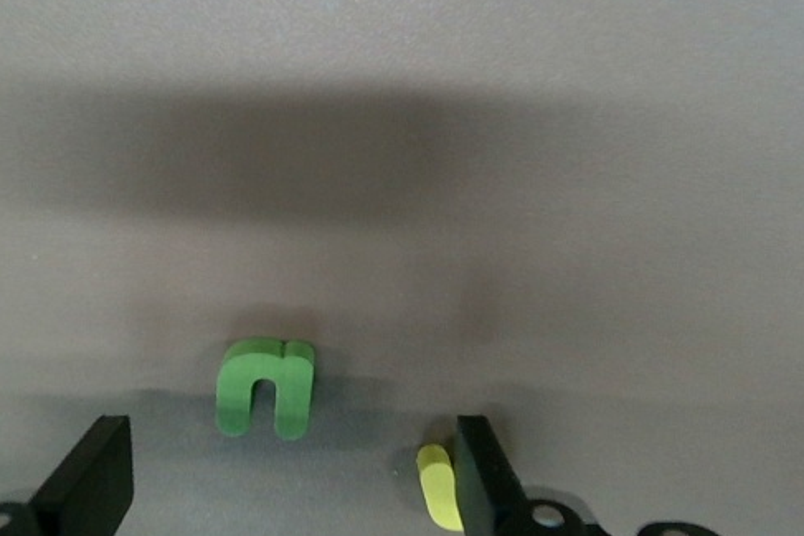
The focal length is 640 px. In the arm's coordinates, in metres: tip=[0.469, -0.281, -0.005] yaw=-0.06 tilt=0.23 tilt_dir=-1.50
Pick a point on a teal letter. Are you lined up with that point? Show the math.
Teal letter: at (253, 360)
Going straight down, the gripper lands at: (293, 431)
Error right in the picture ≈ -0.008 m
Error up in the picture ≈ 0.025 m
Picture right, in the arm's axes = (cos(yaw), sin(yaw)) = (cos(-0.06), sin(-0.06)) = (0.998, -0.060)
Picture up, in the arm's axes = (-sin(yaw), cos(yaw)) = (0.060, 0.998)
Move = error right × picture right + error up × picture up = -0.008 × (0.998, -0.060) + 0.025 × (0.060, 0.998) = (-0.006, 0.025) m
Goal = tip + move = (0.469, -0.281) + (-0.006, 0.025) = (0.463, -0.256) m
Distance to move = √((-0.006)² + 0.025²) = 0.026 m
Lined up (within 0.02 m)? 0.026 ≥ 0.02, so no
